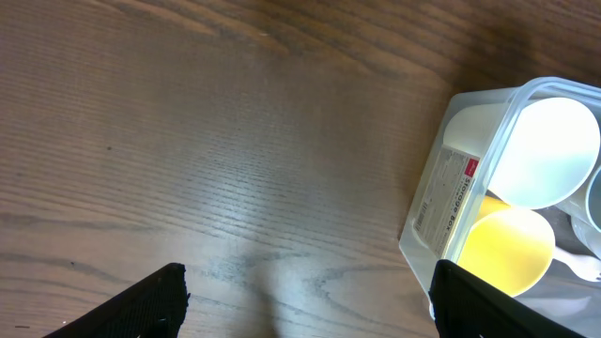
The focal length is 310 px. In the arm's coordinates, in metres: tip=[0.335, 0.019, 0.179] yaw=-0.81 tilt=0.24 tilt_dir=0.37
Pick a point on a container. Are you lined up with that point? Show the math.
Container: pixel (462, 195)
Where the gripper would land: (282, 157)
Offset right in the image ~ 0.120 m
Offset up in the image ~ -0.010 m
Image right, in the arm's axes = (cos(yaw), sin(yaw)) = (cos(-0.81), sin(-0.81)) = (0.689, -0.724)
Image up, in the arm's axes = (-sin(yaw), cos(yaw)) = (0.724, 0.689)
Move = offset right * image right + offset up * image up = 0.120 * (0.689, -0.724) + (-0.010) * (0.724, 0.689) = (0.075, -0.094) m
Goal = tip + move = (0.335, 0.019) + (0.075, -0.094) = (0.410, -0.075) m
Distance to move = sqrt(0.075**2 + (-0.094)**2) = 0.120 m
Lined up (within 0.02 m)? 0.120 >= 0.02, so no
